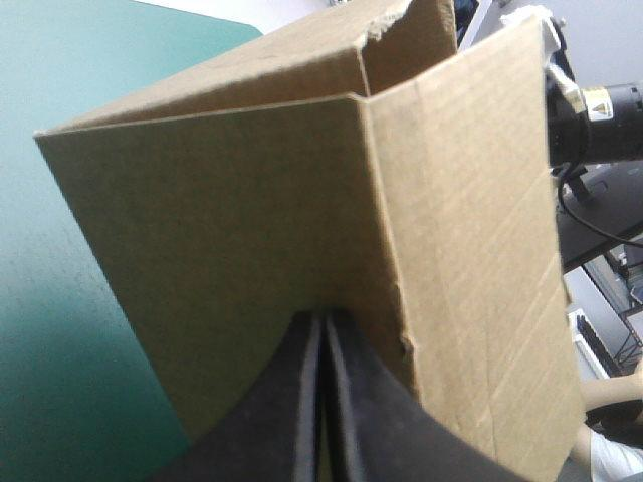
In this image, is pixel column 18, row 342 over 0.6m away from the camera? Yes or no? No.
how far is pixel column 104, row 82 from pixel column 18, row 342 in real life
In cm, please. 30.6
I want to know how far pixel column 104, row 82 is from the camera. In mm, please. 540
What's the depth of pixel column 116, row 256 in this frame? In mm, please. 170
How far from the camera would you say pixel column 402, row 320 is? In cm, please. 11.0
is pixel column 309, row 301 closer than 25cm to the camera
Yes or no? Yes.
